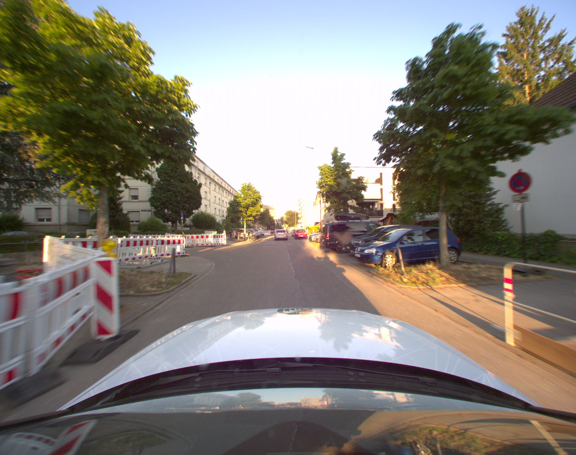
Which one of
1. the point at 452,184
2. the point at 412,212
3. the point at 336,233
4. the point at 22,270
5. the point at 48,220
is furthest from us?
the point at 48,220

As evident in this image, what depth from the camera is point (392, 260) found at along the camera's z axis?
8.03m

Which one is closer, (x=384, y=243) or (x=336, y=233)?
(x=384, y=243)

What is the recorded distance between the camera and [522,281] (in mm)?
5535

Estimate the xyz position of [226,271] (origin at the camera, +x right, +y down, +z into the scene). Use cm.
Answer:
(-246, 168, 802)

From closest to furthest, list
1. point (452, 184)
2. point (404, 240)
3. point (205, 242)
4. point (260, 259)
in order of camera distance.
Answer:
point (452, 184), point (404, 240), point (260, 259), point (205, 242)

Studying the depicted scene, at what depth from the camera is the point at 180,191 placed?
24282mm

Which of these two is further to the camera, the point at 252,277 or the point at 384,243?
the point at 384,243

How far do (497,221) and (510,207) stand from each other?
1681mm

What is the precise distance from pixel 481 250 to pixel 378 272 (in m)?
7.12

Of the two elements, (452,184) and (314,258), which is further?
(314,258)

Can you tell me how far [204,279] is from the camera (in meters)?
6.98

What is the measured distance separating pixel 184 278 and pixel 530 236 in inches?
510

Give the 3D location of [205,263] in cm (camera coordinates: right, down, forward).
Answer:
(-402, 171, 1002)

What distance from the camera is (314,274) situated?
7168mm

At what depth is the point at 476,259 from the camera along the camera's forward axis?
9.12 meters

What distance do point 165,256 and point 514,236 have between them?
53.3 feet

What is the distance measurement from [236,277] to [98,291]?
4.19m

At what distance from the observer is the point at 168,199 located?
78.3 feet

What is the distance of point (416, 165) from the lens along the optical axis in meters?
6.80

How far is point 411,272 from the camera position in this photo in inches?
263

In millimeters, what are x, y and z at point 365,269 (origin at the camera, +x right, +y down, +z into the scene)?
(2781, 1618, 8123)

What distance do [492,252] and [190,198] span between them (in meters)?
26.9
